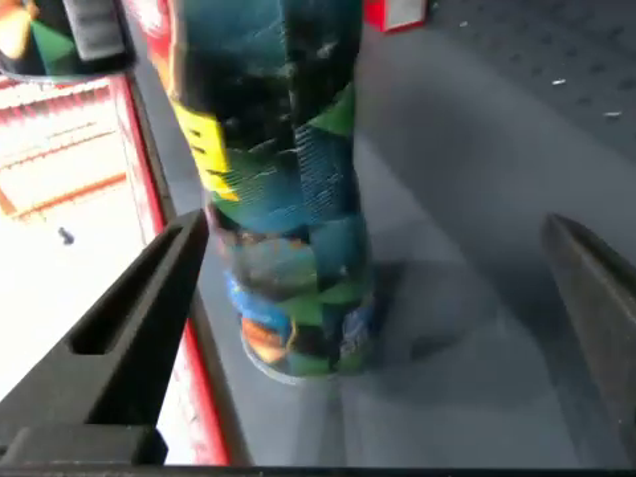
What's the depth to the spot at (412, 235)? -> Estimated at 25.9 centimeters.
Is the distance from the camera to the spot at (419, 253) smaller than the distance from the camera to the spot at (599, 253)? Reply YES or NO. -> NO.
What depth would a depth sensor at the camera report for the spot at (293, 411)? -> Somewhere near 19.8 centimeters.
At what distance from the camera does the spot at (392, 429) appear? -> The spot at (392, 429) sits about 19.1 centimeters away.
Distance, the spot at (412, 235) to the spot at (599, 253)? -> The distance is about 16.2 centimeters.
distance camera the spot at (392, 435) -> The camera is 18.9 centimeters from the spot at (392, 435).
